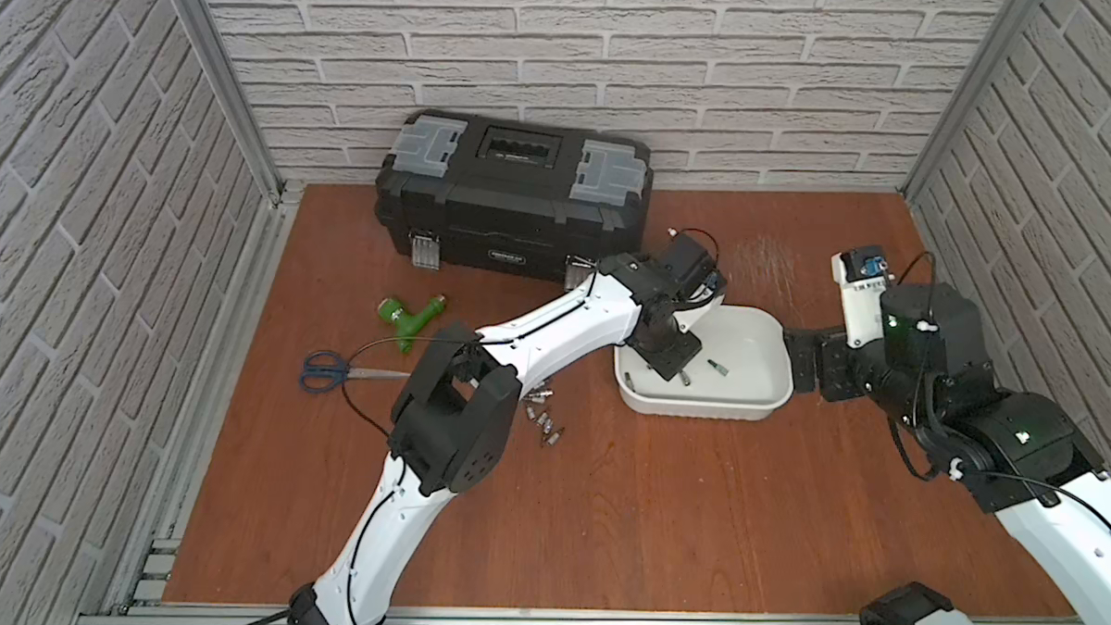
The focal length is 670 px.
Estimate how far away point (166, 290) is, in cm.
94.0
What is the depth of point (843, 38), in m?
1.035
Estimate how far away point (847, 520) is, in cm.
86.3
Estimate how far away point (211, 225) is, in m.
1.071
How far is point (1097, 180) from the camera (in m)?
0.840
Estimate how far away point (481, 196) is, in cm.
98.3
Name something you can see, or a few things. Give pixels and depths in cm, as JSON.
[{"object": "white plastic storage box", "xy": [742, 369], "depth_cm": 98.4}, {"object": "black plastic toolbox", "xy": [460, 193], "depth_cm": 98.2}, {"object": "blue handled scissors", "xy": [322, 370], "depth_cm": 98.7}]
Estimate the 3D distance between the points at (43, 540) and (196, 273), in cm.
40.9
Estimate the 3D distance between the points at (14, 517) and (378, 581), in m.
0.389
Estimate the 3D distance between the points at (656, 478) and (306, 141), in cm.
81.5
